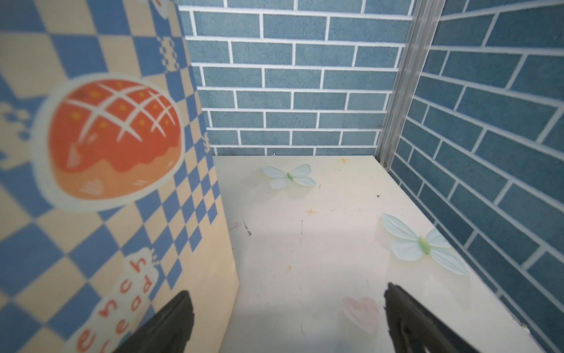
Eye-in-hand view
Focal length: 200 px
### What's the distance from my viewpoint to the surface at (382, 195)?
Roughly 36.3 cm from the viewpoint.

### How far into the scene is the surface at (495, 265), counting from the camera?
26.8 cm, roughly.

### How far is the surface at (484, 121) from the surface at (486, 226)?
approx 13.9 cm

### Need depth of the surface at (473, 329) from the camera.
Looks like 19.3 cm.

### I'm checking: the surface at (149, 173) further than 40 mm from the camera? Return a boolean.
True

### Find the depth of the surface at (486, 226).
That's 27.9 cm.

